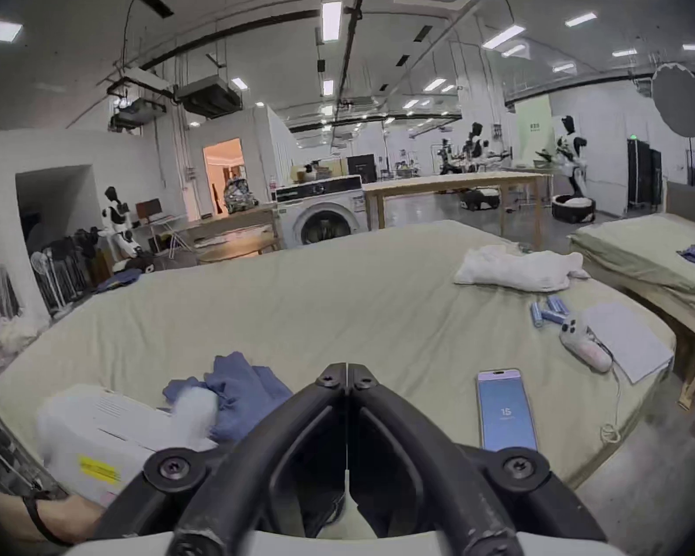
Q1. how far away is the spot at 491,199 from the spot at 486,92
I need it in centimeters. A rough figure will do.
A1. 381 cm.

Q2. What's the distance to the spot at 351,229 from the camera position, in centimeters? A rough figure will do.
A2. 174 cm.

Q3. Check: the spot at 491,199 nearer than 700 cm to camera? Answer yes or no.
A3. Yes.

